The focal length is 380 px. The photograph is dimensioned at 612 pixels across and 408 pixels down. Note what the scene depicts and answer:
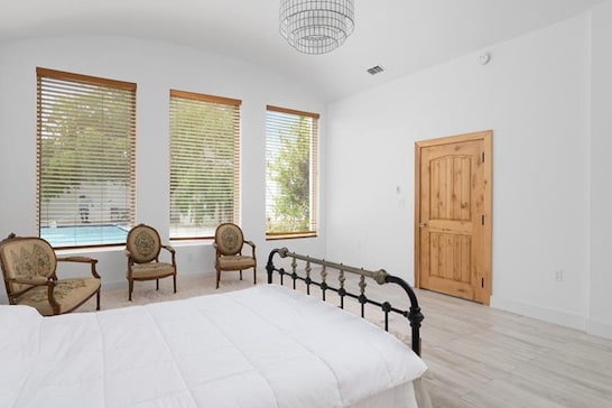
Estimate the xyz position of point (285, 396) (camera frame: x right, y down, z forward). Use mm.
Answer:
(-74, 673, 1345)

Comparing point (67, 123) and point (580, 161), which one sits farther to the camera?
point (67, 123)

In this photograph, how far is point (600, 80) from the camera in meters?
3.57

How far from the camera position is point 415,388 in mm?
1789

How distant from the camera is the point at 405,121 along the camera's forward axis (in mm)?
5508

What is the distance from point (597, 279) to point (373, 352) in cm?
312

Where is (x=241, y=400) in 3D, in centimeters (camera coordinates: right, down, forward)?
(-22, 66, 128)

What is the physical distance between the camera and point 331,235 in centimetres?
689

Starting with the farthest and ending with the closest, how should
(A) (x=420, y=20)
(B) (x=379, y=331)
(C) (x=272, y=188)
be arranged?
1. (C) (x=272, y=188)
2. (A) (x=420, y=20)
3. (B) (x=379, y=331)

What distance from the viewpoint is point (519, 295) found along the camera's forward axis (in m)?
4.25

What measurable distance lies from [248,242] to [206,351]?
3.80 meters

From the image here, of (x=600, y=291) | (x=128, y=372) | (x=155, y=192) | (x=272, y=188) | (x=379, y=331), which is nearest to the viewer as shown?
(x=128, y=372)

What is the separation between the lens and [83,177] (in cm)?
481

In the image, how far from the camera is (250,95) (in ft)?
19.6

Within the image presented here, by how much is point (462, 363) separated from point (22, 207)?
4930 millimetres

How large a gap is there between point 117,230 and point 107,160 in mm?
937

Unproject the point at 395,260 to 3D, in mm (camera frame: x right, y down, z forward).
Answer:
(1323, 840, 5709)

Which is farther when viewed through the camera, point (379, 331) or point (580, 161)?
point (580, 161)

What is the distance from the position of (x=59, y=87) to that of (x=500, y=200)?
18.1ft

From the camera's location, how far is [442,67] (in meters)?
5.00

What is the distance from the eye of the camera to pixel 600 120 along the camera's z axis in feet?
11.7

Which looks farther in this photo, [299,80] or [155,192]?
[299,80]

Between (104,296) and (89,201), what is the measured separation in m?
1.25
